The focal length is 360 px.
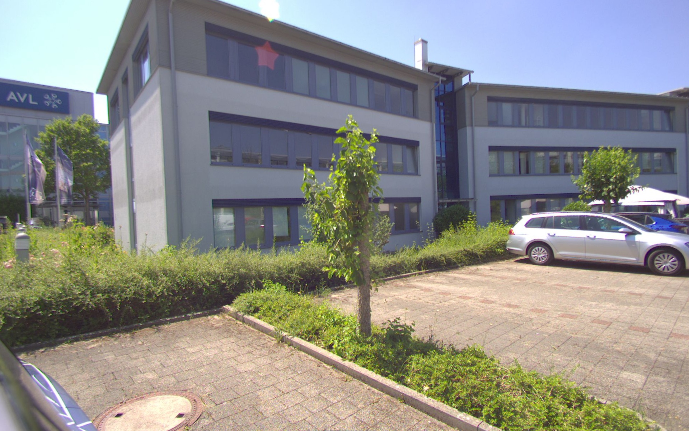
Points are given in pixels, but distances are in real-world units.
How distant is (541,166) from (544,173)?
580 millimetres

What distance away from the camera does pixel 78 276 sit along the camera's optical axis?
15.5 ft

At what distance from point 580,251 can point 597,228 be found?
1478 millimetres

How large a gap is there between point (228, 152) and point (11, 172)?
37.0m

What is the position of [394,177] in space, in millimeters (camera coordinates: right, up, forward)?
(2990, 1922, 19496)

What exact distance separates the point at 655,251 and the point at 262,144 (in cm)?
1284

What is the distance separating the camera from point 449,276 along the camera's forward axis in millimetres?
8375

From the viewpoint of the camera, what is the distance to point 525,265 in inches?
393

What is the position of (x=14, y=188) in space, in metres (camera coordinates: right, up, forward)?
(-33.31, 2.54, 36.79)

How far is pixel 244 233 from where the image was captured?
14.3 metres

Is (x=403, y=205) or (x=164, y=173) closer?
(x=164, y=173)

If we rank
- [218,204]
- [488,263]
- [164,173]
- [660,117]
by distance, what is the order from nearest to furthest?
[488,263] → [164,173] → [218,204] → [660,117]

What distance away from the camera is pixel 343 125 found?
3552mm

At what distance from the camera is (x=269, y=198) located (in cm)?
1473

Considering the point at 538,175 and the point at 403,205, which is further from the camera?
the point at 538,175

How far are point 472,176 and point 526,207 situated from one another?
4920mm

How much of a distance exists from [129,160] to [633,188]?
21.1 m

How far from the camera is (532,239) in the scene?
10090mm

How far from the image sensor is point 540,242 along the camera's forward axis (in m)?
9.99

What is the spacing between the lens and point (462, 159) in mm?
23712

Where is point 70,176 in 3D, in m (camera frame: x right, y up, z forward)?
(-17.42, 2.37, 23.17)

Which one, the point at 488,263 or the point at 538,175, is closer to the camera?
the point at 488,263

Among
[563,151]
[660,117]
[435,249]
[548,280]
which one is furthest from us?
[660,117]
